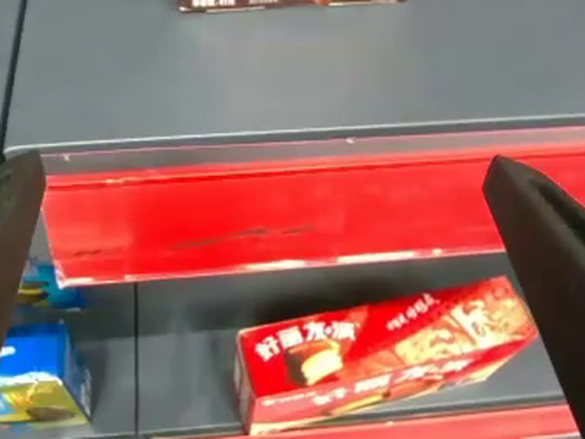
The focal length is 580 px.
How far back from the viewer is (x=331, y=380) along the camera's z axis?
0.446 m

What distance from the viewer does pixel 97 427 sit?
492 mm

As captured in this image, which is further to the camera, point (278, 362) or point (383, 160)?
point (278, 362)

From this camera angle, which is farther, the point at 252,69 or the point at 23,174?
the point at 252,69

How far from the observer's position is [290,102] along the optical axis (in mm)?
192

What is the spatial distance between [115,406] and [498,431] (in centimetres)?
33.7

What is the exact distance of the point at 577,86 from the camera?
209 mm

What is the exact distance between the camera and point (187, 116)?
0.185 metres

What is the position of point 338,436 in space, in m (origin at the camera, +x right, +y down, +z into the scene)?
(0.038, 0.188, 0.515)

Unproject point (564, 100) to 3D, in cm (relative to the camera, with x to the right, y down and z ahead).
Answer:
(9.3, -4.1, 20.6)

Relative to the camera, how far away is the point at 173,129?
0.182 metres

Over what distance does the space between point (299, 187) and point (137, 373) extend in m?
0.386

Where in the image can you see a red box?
[389,355]

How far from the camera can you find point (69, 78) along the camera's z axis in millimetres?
187

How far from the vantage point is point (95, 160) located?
0.175 meters

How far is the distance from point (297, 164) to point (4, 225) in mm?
106

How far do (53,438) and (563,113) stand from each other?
1.524 ft

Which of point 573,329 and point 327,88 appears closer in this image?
point 573,329
